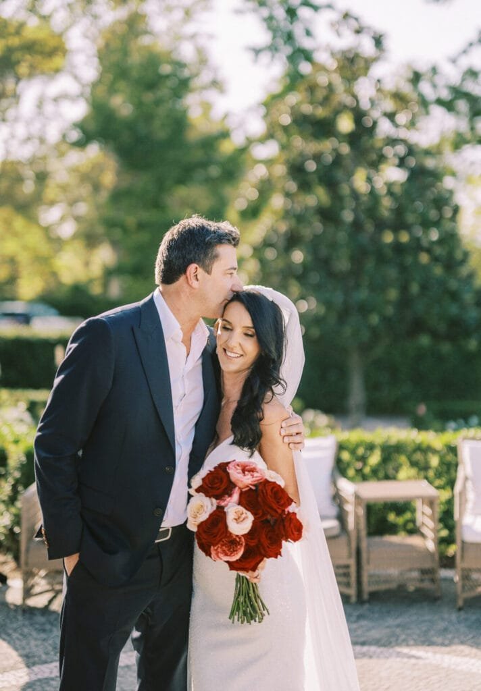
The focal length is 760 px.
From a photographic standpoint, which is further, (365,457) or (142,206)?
(142,206)

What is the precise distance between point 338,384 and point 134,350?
14.8 meters

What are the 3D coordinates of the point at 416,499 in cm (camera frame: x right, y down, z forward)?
(136, 118, 588)

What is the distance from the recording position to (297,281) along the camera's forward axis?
12336 millimetres

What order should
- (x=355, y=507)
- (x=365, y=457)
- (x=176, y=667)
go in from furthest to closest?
(x=365, y=457), (x=355, y=507), (x=176, y=667)

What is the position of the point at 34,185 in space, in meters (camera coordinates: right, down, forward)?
(-7.20, -5.61, 26.67)

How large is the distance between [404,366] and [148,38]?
1645 cm

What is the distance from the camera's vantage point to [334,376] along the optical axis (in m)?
17.4

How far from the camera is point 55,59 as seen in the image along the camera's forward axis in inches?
727

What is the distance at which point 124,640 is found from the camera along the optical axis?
2.94m

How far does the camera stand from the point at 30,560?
5.39 m

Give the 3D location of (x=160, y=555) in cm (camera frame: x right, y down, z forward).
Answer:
(-32, 83, 303)

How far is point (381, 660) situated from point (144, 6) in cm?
2366

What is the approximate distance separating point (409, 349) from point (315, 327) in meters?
5.42

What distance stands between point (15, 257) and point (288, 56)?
31.7 meters

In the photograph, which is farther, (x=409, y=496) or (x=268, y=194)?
(x=268, y=194)

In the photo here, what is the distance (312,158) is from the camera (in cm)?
1225

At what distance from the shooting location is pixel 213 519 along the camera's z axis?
292cm

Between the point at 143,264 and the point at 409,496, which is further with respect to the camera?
the point at 143,264

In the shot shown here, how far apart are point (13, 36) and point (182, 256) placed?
15.3 m

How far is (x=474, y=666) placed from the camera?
181 inches

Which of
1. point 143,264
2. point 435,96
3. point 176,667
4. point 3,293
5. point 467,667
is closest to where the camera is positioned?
point 176,667

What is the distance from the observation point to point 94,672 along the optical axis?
2.85m
